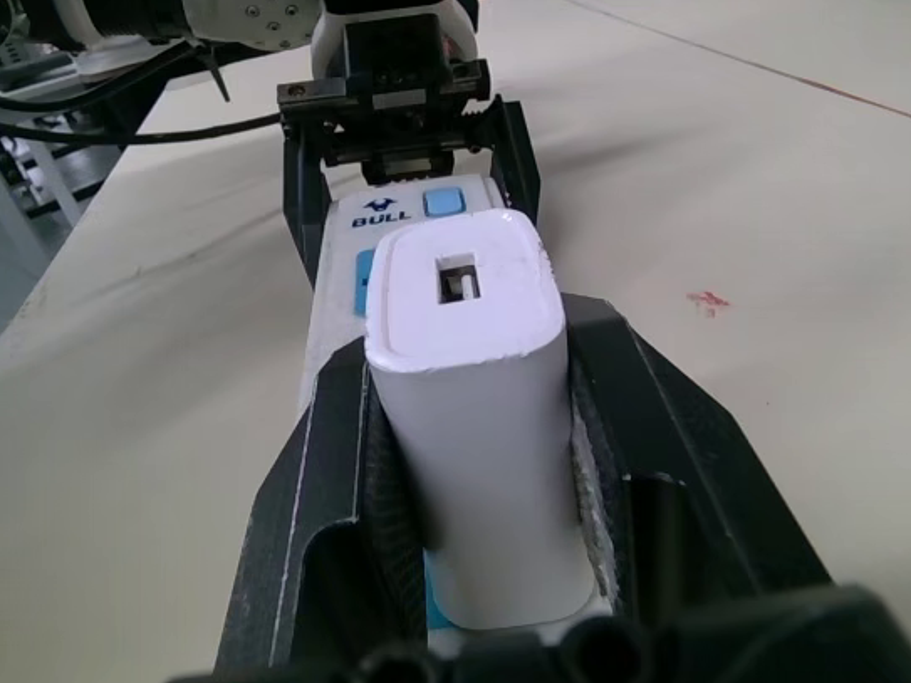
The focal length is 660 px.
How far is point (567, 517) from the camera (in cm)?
8.2
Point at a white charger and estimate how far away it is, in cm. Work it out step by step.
Location: (467, 391)
Endpoints: (396, 436), (568, 407)
Span in the image = √((568 − 396)² + (436 − 407)²) = 174 px
True span ≈ 2.0 cm
Depth = focal length × true span ÷ span in the image = 660 × 2.0 ÷ 174 = 7.6 cm
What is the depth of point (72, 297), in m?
0.303
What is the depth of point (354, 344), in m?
0.089
